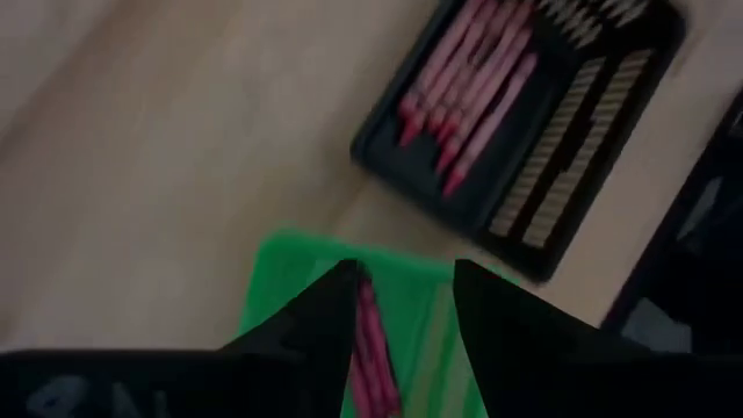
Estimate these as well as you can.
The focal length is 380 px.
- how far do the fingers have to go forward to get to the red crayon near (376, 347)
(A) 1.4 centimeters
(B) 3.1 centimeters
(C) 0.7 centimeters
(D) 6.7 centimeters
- D
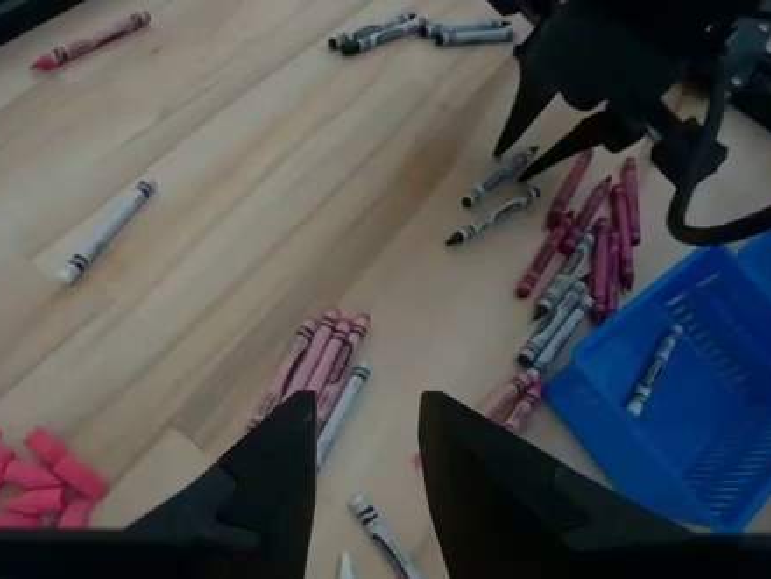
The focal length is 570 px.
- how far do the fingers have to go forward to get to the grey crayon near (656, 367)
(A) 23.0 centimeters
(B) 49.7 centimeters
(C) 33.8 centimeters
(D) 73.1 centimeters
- A
